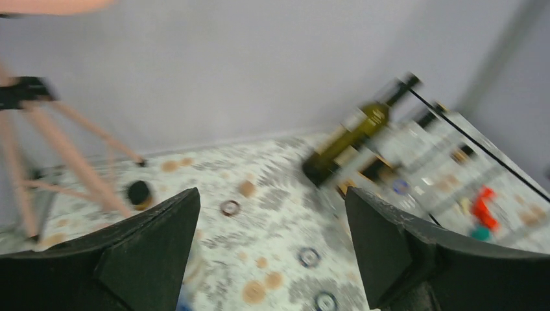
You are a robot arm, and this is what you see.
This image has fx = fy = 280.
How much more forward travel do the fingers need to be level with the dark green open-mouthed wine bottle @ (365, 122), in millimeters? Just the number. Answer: 327
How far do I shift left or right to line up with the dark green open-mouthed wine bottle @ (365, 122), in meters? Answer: 0.18 right
